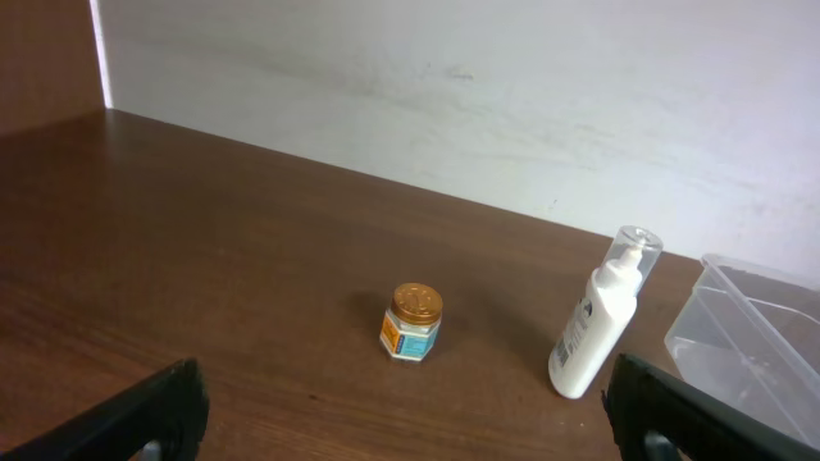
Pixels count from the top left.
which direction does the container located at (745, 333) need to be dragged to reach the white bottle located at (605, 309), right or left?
Left.

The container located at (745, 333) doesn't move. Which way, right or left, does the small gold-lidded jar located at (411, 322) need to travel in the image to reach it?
Right.

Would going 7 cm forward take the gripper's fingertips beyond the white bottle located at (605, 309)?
No.

